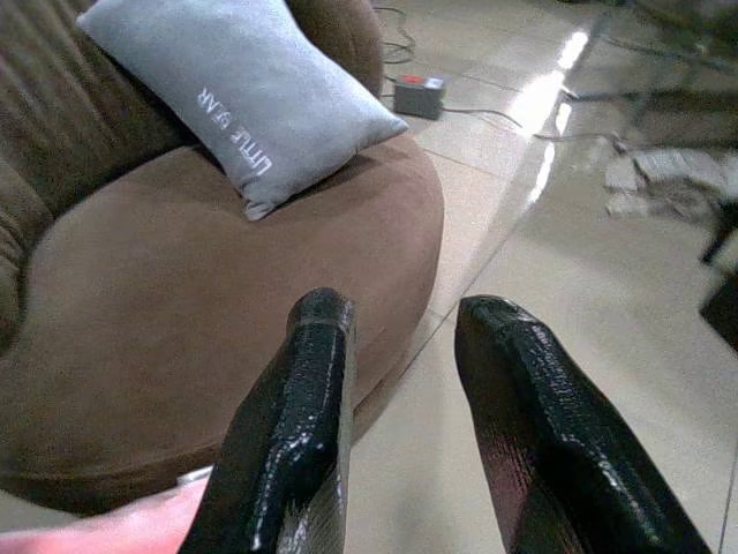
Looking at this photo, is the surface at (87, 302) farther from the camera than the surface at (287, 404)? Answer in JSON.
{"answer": true}
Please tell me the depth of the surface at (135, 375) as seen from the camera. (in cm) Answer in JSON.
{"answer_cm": 44.2}
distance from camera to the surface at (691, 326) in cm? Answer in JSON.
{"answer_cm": 93.8}
